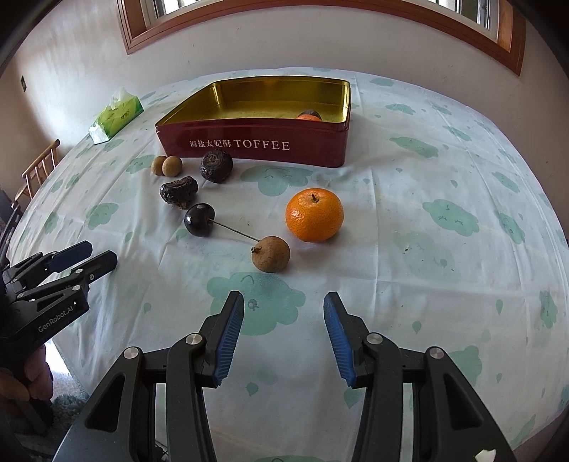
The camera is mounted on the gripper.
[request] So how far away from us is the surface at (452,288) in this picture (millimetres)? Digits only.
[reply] 133
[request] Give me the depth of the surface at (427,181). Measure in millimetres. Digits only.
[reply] 197
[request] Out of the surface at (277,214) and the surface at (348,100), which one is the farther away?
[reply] surface at (348,100)
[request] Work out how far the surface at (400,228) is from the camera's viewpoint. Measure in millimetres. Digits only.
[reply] 166
